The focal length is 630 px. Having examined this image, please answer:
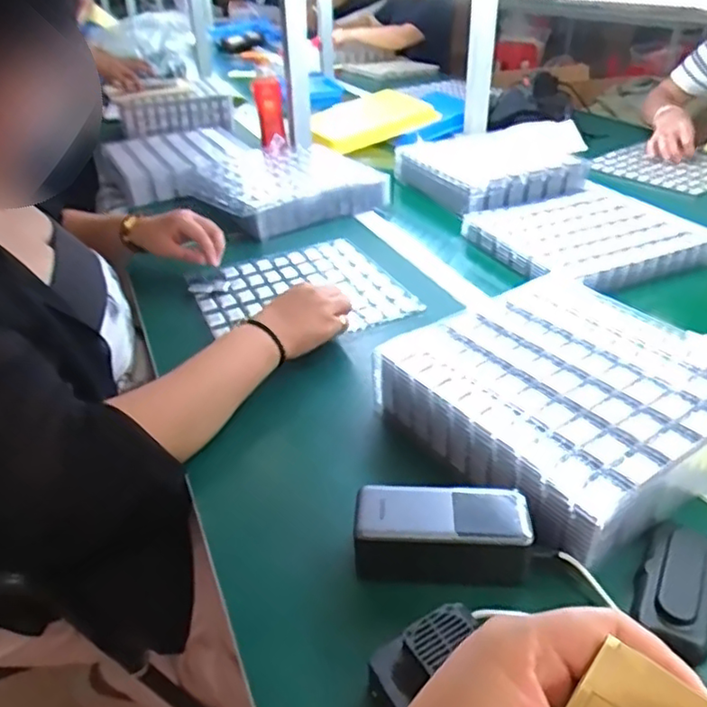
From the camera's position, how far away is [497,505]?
1.545 ft

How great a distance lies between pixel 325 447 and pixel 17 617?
0.389m

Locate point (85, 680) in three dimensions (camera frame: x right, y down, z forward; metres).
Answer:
(-0.445, 0.543, 1.045)

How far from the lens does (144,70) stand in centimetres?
145.4

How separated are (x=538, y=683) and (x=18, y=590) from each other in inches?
25.14

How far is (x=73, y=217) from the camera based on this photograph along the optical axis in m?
0.933

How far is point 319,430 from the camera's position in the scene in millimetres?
646

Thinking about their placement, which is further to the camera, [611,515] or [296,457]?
[296,457]

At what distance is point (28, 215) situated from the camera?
676mm

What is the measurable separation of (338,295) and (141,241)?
0.348 meters

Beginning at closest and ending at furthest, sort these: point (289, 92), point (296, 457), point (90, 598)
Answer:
point (296, 457), point (90, 598), point (289, 92)

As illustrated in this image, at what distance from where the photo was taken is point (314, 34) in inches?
77.31

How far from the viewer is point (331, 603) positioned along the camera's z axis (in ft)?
2.133

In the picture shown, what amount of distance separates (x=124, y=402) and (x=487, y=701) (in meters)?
0.458

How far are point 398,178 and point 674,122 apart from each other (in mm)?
559

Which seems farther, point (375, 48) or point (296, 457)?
point (375, 48)

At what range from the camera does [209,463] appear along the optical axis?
603 mm

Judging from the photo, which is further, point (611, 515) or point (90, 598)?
point (90, 598)

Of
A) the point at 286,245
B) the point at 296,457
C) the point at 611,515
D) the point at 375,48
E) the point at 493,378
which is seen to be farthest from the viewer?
the point at 375,48

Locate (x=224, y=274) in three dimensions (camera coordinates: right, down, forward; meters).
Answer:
(-0.186, -0.114, 0.907)

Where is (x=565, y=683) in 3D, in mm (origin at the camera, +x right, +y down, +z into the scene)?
(76, 118, 225)

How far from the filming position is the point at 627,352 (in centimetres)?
59.1

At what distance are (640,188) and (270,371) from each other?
0.847 m
